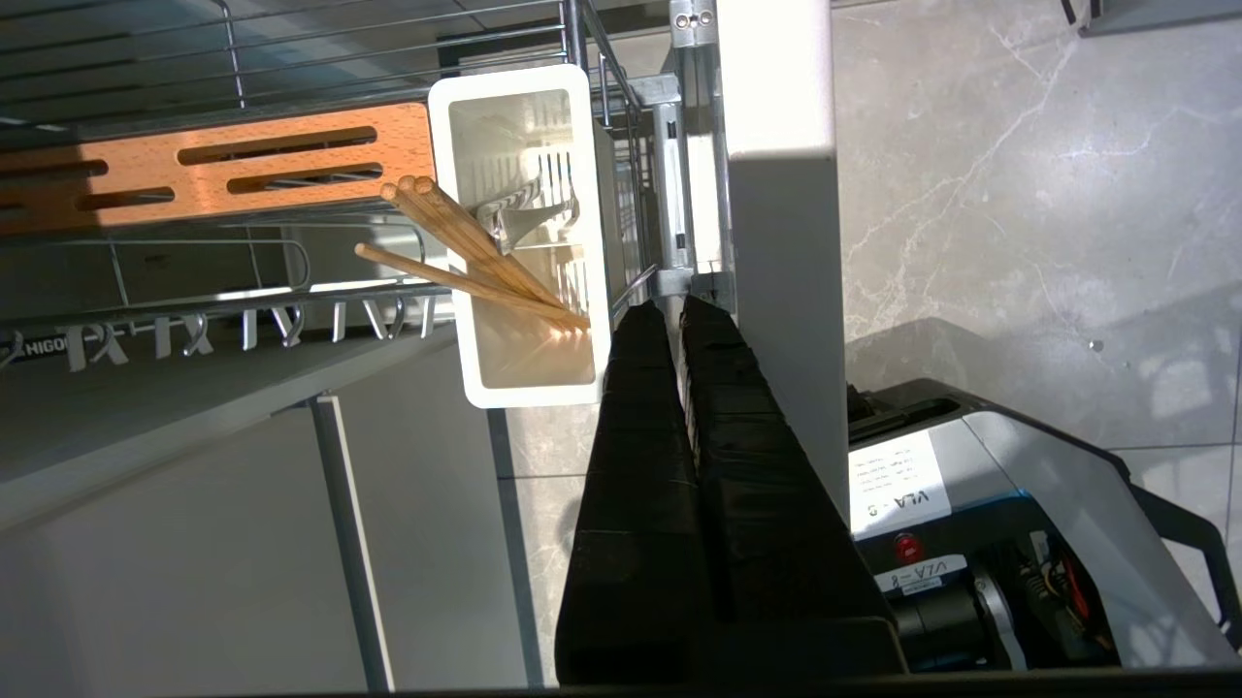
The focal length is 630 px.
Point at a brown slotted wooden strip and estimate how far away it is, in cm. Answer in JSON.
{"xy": [214, 170], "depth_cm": 34.1}
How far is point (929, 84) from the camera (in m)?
0.757
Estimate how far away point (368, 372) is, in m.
0.593
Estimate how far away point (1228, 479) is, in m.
0.834
